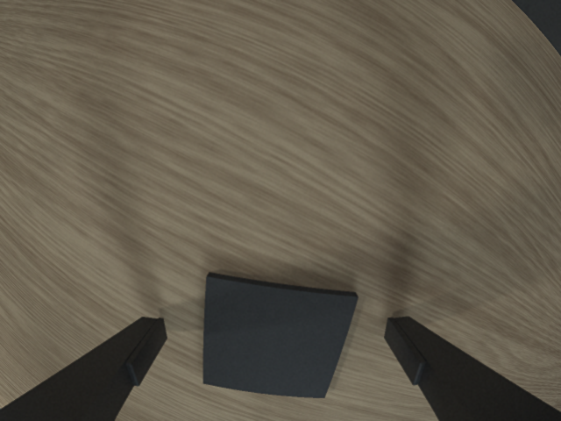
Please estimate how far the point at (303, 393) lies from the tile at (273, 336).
Straight line: 3.5 centimeters.
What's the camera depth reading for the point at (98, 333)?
Around 9.8 centimeters.
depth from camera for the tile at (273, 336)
I'd say 9.2 centimeters.
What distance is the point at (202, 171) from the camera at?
Looks like 8.6 centimeters.
